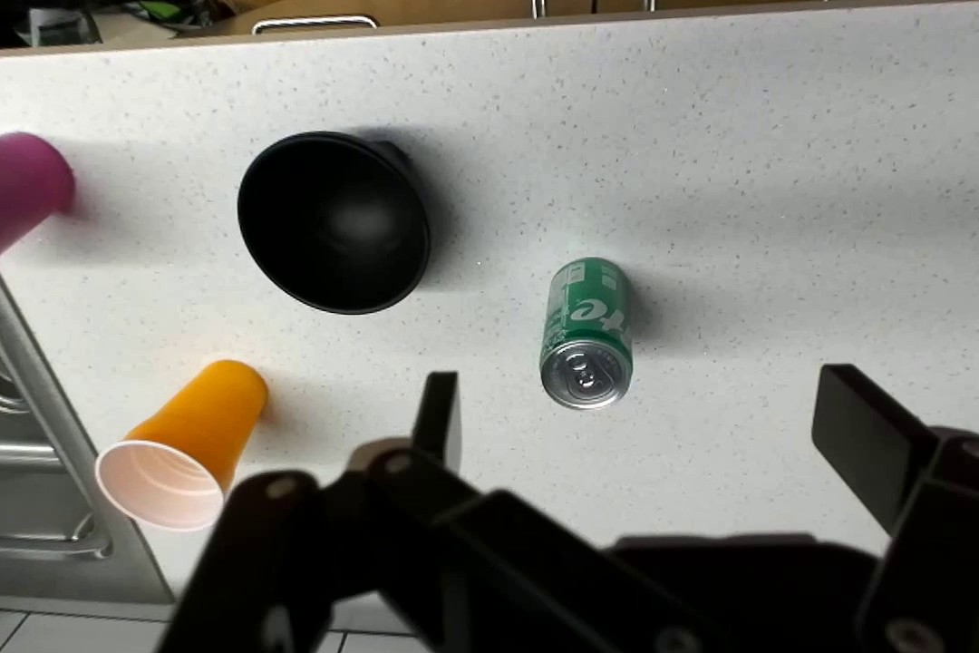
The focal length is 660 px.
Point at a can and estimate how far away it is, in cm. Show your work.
Location: (586, 347)
Endpoints: (543, 333), (629, 333)
Size in the image = 629 - 543 = 86 px
Physical size ≈ 5.2 cm
Distance = focal length × physical size / size in the image = 660 × 5.2 / 86 = 39.9 cm
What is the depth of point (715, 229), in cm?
44.7
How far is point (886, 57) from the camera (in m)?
0.38
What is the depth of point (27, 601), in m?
0.80
